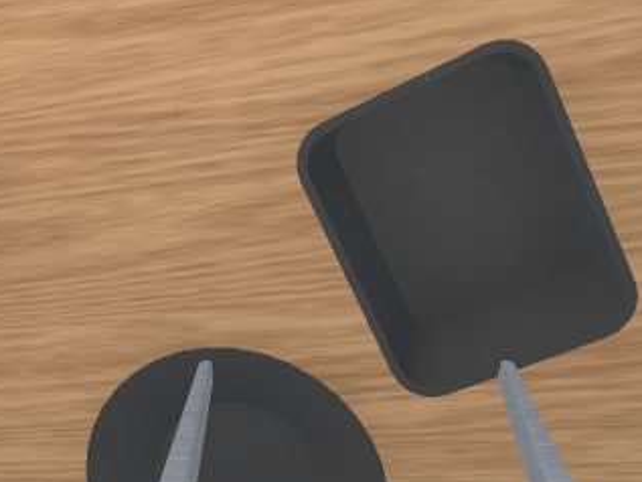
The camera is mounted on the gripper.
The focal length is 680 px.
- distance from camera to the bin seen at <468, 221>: 32.4 cm
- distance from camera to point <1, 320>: 38.3 cm
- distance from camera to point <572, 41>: 30.2 cm
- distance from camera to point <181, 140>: 34.2 cm
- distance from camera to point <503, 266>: 32.6 cm
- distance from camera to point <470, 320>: 32.3 cm
